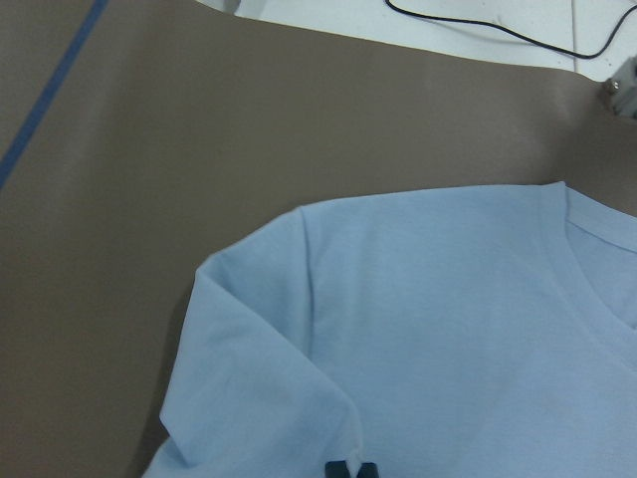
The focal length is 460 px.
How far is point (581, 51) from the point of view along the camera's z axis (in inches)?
19.04

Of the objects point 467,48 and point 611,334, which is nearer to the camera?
point 611,334

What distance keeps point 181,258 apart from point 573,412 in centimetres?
22.3

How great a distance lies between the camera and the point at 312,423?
185mm

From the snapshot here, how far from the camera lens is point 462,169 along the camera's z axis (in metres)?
0.292

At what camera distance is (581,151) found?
0.301 meters

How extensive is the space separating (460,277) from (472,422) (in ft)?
0.253

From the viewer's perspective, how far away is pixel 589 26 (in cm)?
49.9

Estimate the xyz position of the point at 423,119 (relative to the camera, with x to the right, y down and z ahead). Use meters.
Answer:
(0.069, -0.081, 0.306)

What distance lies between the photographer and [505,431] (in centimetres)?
22.9

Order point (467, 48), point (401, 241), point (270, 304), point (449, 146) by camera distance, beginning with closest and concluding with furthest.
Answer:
point (270, 304)
point (401, 241)
point (449, 146)
point (467, 48)

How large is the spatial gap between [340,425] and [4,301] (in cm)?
19.0

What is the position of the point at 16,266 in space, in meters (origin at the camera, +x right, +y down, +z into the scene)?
(-0.166, 0.014, 0.253)

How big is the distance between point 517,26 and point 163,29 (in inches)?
14.64

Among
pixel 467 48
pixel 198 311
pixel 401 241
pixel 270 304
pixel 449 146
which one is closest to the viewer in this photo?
pixel 198 311

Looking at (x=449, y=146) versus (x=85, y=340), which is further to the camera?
(x=449, y=146)

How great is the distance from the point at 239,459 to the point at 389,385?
0.088 meters

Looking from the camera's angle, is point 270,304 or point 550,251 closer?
point 270,304

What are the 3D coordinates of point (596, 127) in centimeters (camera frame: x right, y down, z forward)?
(18.6, -7.6, 30.9)

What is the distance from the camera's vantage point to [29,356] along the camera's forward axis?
0.770 feet

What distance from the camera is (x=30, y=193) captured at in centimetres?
27.1

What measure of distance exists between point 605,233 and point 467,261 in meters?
0.090

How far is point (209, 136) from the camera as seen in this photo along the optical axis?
0.292m
